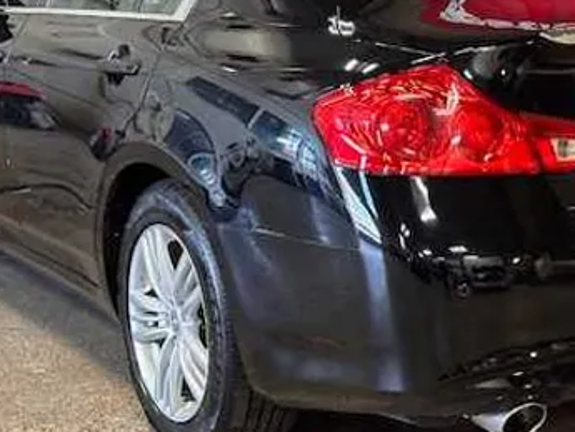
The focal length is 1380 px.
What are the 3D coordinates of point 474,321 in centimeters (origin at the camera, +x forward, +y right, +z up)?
(231, 31, -18)

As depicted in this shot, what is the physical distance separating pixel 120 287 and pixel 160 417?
32 centimetres

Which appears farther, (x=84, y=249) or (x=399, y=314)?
(x=84, y=249)

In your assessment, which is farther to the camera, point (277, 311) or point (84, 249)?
point (84, 249)

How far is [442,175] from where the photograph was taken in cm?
232

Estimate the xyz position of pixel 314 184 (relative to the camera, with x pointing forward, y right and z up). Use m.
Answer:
(2.43, 0.05, 0.06)

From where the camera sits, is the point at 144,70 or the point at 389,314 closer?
the point at 389,314

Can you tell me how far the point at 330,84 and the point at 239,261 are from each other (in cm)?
40

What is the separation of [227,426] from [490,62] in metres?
0.98

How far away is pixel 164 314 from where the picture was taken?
3.04 m

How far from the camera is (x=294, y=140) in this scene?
2.48 metres

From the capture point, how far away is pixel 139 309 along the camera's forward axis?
313cm

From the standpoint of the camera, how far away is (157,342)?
3.09 metres

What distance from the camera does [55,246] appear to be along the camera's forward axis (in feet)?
11.4

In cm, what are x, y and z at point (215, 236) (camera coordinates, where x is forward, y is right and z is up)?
(269, -14, -4)

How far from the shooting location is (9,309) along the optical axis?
13.6ft

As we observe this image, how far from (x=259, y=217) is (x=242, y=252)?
0.09 m

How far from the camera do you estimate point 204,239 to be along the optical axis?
2.76m

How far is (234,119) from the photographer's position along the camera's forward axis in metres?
2.64

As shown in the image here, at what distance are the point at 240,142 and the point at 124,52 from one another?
0.57 meters

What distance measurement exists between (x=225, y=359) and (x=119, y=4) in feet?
3.09
